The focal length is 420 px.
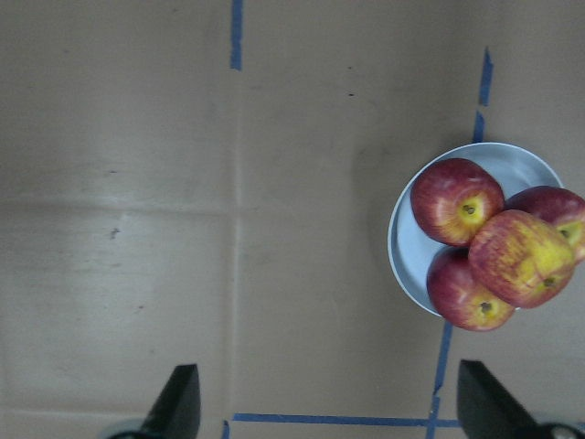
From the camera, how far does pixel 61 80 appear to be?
0.383m

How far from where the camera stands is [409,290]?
425 millimetres

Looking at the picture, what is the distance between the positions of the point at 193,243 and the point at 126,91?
0.507 ft

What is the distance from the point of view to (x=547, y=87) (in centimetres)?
40.0

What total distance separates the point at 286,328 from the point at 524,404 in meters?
0.292

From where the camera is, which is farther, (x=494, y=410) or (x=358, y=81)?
(x=358, y=81)

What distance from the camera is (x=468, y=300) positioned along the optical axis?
381mm

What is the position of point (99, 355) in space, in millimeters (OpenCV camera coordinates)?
(-206, 143, 450)

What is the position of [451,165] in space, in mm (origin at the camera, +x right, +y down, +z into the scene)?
(135, -48, 364)

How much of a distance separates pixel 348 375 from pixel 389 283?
116 millimetres

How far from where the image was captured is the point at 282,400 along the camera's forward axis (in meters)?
0.472

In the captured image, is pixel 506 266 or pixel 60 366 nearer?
pixel 506 266

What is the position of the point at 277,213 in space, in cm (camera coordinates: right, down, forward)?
(-1.6, -0.7, 42.0)

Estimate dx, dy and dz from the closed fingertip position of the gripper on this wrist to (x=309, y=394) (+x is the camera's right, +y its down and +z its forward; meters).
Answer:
(0.005, 0.135, 0.311)

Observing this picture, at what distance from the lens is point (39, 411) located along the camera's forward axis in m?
0.463

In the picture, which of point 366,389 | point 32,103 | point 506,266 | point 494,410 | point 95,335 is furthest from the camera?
point 366,389

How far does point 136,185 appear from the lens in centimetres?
40.8

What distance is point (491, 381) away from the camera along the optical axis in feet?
0.417

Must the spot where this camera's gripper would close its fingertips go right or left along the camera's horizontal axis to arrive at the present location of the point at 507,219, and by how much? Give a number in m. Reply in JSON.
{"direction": "right", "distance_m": 0.158}

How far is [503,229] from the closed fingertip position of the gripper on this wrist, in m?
0.239

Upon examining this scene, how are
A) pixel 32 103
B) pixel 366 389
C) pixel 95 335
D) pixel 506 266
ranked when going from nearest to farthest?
pixel 506 266 → pixel 32 103 → pixel 95 335 → pixel 366 389

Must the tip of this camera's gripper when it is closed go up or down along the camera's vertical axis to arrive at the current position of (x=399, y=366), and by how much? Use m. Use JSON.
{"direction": "down", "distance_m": 0.102}

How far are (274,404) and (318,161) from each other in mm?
274

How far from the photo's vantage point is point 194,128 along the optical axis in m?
0.397

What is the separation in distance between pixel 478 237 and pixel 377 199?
0.105 m

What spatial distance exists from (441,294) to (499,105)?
0.187 meters
